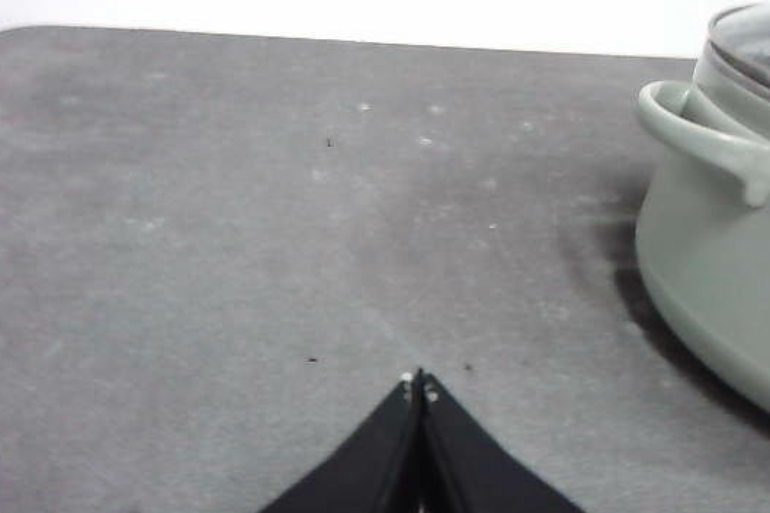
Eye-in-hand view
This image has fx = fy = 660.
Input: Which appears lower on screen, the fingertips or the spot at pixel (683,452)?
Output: The spot at pixel (683,452).
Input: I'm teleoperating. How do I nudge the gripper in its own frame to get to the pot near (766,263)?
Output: Right 13.9 centimeters / down 2.1 centimeters / forward 13.3 centimeters.
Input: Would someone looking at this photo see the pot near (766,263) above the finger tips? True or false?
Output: True.
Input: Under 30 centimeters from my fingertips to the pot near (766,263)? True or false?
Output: True.
